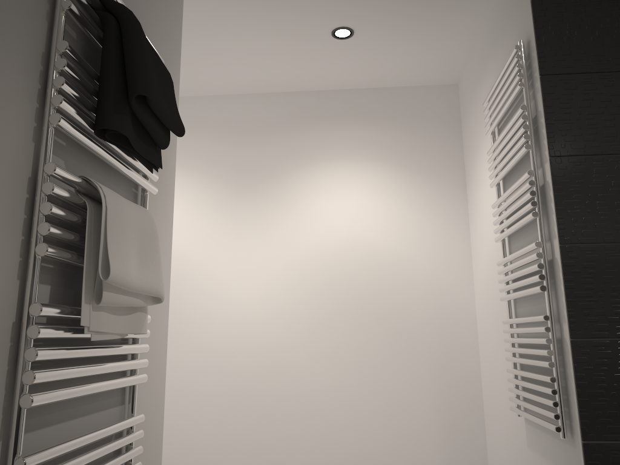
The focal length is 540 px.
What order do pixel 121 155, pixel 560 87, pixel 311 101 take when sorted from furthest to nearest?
pixel 311 101, pixel 560 87, pixel 121 155

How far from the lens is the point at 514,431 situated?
2.14 metres

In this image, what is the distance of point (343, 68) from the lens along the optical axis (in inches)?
112

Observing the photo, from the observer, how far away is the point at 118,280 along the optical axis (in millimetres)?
993

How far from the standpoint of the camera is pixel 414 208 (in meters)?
2.90

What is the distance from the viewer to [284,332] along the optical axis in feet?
9.22

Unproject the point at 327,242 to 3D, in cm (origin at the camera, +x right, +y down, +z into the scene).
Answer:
(10, 15, 289)

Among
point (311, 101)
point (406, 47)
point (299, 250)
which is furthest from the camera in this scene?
point (311, 101)

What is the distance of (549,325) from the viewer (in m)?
1.64

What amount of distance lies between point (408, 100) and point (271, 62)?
815mm

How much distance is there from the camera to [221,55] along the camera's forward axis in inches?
106

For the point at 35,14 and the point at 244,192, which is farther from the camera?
the point at 244,192

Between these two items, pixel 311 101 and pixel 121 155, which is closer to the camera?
pixel 121 155

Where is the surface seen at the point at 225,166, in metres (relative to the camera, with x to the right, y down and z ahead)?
(-0.48, -0.28, 3.04)

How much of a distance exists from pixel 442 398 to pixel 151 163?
6.69ft

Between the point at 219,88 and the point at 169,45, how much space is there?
1.43m

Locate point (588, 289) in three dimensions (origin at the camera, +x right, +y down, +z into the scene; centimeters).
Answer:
(83, 22, 159)

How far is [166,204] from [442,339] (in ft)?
5.68

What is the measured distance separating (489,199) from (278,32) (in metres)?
1.24

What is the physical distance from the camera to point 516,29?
197 centimetres

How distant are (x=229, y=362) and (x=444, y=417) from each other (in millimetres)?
1118

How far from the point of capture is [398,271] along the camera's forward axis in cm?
283

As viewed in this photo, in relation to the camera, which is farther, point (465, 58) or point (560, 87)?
point (465, 58)
